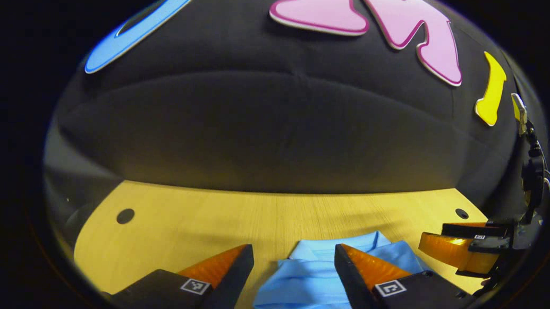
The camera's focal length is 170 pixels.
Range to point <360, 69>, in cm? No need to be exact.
It's roughly 17 centimeters from the lens.
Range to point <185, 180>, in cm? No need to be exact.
It's roughly 31 centimeters from the lens.
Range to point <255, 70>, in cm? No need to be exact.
It's roughly 18 centimeters from the lens.
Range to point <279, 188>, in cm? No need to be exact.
It's roughly 32 centimeters from the lens.
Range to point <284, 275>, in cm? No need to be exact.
It's roughly 17 centimeters from the lens.
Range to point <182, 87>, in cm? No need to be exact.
It's roughly 18 centimeters from the lens.
